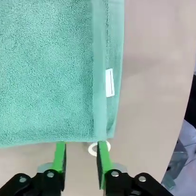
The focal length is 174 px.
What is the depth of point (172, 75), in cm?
19.7
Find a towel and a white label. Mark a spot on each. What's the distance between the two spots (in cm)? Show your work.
Towel: pixel (32, 71), depth ≈ 17.8 cm
White label: pixel (110, 83), depth ≈ 19.1 cm
Offset across the image ≈ 8.5 cm
Depth offset = 19.1 - 17.8 = 1.3 cm
Distance = sqrt(offset across the image^2 + depth offset^2) = sqrt(8.5^2 + 1.3^2) = 8.6 cm
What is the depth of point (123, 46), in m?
0.18
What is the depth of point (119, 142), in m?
0.23
